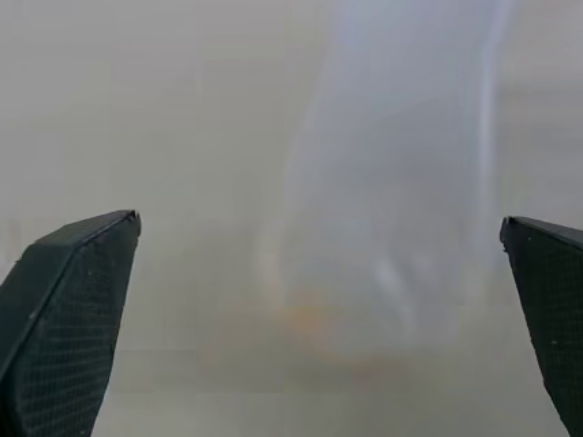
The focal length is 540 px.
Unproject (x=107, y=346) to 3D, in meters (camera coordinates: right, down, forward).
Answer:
(-0.029, 0.020, 0.084)

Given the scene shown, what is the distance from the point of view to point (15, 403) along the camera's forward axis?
0.188 feet

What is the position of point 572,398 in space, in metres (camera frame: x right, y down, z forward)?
(0.041, 0.026, 0.079)

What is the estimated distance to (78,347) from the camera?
0.072m

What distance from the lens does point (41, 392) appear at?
0.205 feet

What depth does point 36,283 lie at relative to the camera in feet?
0.217

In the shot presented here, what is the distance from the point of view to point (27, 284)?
6.6 cm

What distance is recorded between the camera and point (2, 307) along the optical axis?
0.063m

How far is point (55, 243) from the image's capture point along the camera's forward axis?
0.074m

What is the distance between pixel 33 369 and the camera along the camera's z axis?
6.1 centimetres

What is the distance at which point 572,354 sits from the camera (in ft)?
0.260

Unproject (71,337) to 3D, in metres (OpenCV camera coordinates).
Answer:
(-0.029, 0.016, 0.070)
